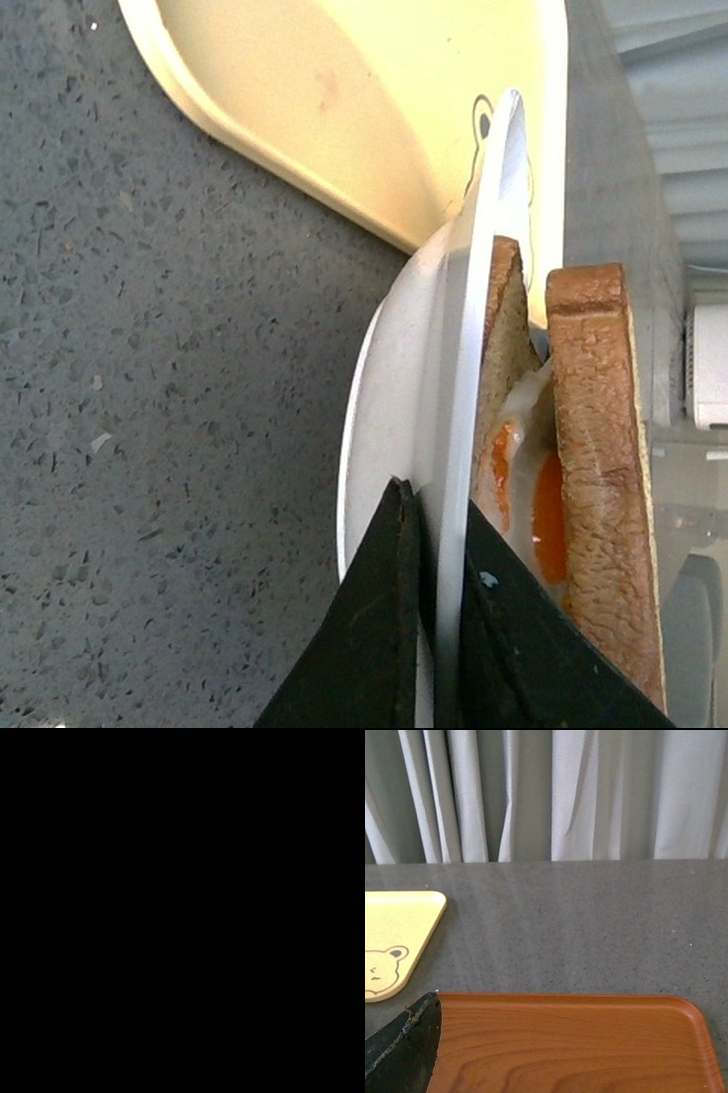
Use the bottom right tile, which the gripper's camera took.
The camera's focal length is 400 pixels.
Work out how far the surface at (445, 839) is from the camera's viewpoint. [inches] around 28.0 in
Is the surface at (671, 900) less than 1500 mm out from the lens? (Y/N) Y
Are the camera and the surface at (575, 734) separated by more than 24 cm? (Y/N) Y
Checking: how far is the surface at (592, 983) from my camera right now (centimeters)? around 45.4 cm
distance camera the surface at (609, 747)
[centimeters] around 59.4 cm
